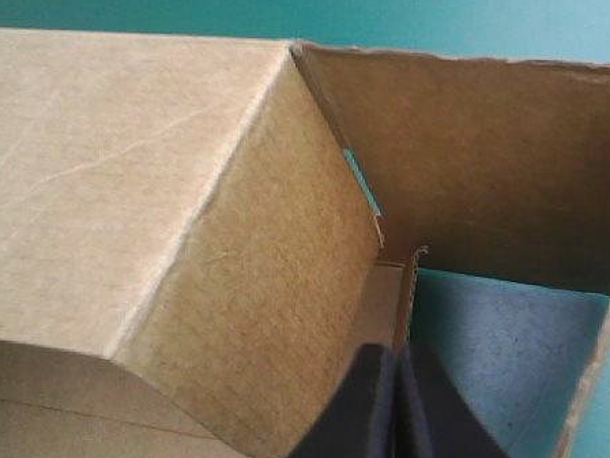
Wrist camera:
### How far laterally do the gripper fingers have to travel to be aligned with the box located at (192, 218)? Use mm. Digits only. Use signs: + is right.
-46

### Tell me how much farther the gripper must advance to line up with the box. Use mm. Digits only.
42

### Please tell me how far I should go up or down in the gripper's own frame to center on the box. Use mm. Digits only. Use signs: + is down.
-18

